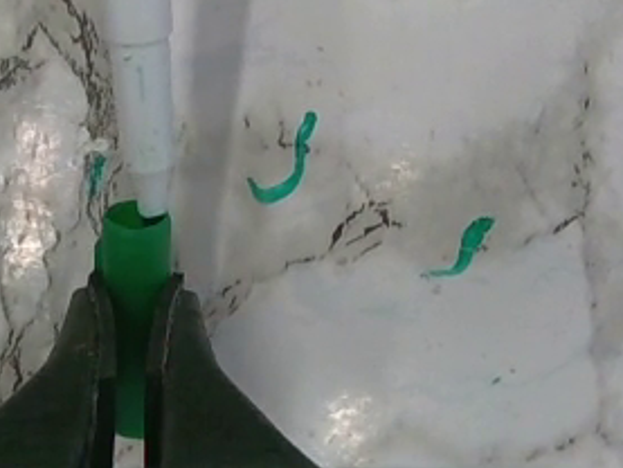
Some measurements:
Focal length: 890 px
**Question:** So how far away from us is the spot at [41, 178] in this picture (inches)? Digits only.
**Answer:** 6.2

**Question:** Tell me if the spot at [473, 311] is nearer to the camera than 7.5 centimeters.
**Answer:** nope

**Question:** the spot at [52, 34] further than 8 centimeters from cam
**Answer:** yep

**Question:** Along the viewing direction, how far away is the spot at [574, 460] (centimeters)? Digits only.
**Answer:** 17.5

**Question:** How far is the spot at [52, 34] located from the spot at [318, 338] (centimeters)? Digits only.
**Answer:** 7.4

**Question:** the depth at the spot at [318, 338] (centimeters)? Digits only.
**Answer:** 16.7

